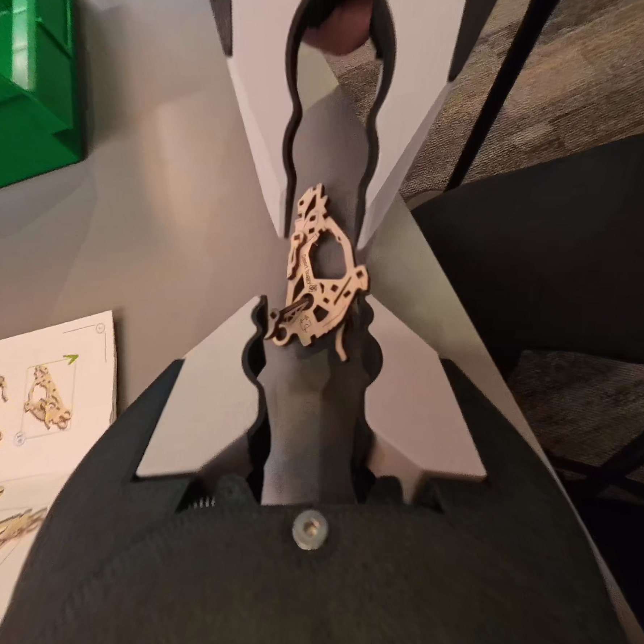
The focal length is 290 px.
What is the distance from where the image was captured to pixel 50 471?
0.158 m

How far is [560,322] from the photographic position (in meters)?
0.270

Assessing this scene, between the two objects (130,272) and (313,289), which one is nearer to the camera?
(313,289)

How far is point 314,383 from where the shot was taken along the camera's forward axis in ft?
0.518

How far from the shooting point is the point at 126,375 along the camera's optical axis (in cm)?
17.1

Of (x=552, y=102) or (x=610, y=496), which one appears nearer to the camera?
(x=610, y=496)

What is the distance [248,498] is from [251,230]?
0.160 metres

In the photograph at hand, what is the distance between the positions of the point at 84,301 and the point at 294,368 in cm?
14.8

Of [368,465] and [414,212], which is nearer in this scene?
[368,465]

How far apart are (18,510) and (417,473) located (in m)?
0.202

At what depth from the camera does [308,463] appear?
0.149 m

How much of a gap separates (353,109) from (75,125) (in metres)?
0.201

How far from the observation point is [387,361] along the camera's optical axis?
9.2 centimetres

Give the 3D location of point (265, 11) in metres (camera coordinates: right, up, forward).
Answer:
(-0.018, 0.097, 0.092)

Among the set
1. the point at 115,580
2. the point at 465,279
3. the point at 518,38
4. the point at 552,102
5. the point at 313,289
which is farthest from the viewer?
the point at 552,102

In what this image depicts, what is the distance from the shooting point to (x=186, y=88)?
215mm

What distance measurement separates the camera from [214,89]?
0.694ft

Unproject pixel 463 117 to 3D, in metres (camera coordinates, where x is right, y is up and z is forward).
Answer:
(0.448, 0.649, 0.958)

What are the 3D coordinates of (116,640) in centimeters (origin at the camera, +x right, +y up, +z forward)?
(-2.7, -4.2, 3.7)

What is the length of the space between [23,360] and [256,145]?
19.8cm

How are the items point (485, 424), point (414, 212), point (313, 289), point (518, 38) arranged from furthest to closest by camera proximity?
point (518, 38), point (414, 212), point (313, 289), point (485, 424)

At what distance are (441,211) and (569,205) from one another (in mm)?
98

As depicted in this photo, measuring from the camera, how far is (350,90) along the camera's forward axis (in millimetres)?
1032
